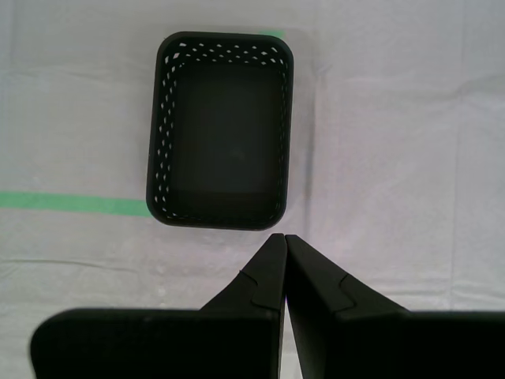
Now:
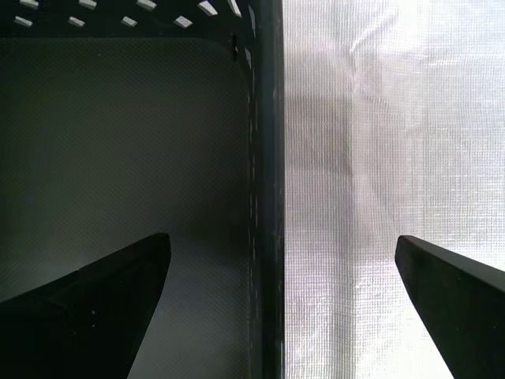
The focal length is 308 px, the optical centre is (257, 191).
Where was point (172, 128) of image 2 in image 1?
[255, 96]
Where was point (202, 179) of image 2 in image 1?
[264, 114]
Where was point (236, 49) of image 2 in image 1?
[279, 72]
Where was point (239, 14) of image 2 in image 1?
[282, 63]
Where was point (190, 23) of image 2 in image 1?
[265, 63]
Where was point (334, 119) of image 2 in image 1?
[310, 97]
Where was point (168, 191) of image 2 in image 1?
[252, 117]
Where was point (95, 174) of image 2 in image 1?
[228, 110]
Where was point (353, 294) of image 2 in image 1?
[313, 156]
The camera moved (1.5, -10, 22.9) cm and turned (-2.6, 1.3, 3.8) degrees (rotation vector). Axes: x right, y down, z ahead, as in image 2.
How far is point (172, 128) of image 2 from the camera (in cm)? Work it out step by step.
Same point in image 1: (255, 96)
Lens distortion: small
With the camera's turn undone = (255, 96) rotated by (2.6, -1.3, -3.8) degrees = (241, 81)
Parallax in x = 241 - 172 = 69 px
Pixels from centre = 241 - 257 = -16 px
Depth = (focal length × move right - pixels from centre × move ahead) / parallax = (308 × 1.5 - (-16) × 22.9) / 69 = (462 - (-366.4)) / 69 = 828.4 / 69 = 12.0 cm
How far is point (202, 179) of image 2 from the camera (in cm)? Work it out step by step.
Same point in image 1: (264, 114)
Lens distortion: small
With the camera's turn undone = (264, 114) rotated by (2.6, -1.3, -3.8) degrees = (251, 99)
Parallax in y = 99 - 179 = -80 px
Pixels from centre = 99 - 191 = -92 px
Depth = (focal length × move down - pixels from centre × move ahead) / parallax = (308 × (-10) - (-92) × 22.9) / (-80) = (-3080 - (-2106.8)) / (-80) = -973.2 / (-80) = 12.2 cm
